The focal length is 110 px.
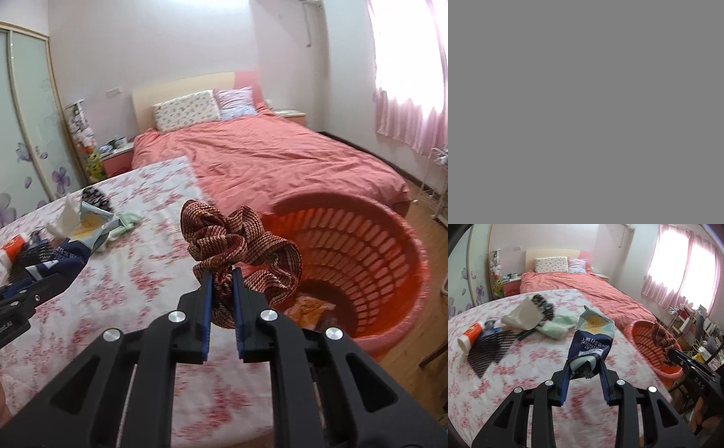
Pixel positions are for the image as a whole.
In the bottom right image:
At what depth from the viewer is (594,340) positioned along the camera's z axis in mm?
128

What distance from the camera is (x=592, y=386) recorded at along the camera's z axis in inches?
6.82

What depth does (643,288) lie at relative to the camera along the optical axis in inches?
88.38

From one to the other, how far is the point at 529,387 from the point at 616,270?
346.1cm

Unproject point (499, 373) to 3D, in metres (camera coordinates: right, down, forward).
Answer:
(-0.165, 0.072, 0.145)

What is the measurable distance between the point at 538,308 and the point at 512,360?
13.9 centimetres

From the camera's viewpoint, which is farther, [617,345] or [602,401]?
[617,345]

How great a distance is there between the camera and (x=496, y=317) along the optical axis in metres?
0.255

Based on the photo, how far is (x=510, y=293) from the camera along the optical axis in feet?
5.032

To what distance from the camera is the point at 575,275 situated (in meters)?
1.802

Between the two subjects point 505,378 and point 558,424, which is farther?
point 505,378

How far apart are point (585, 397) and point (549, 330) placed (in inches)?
6.21

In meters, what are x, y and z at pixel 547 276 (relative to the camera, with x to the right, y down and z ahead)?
(-0.657, -1.027, 1.545)

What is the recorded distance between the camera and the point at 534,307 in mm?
216

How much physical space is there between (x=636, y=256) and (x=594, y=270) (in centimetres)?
133.2

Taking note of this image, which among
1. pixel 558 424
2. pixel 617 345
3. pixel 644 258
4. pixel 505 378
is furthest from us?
pixel 644 258

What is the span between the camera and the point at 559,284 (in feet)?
4.297
